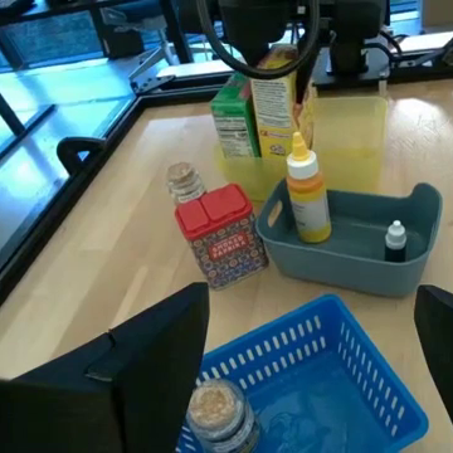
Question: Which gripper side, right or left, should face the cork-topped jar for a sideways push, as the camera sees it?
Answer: left

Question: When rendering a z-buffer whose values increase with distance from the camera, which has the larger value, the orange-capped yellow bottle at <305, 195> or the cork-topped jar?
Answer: the orange-capped yellow bottle

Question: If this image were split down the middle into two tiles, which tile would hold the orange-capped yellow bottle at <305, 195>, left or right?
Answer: right

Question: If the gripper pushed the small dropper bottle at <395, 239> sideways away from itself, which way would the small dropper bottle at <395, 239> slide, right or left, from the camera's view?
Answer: right

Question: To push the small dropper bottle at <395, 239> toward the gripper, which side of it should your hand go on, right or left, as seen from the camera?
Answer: right

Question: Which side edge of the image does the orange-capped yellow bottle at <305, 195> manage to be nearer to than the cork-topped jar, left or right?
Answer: right

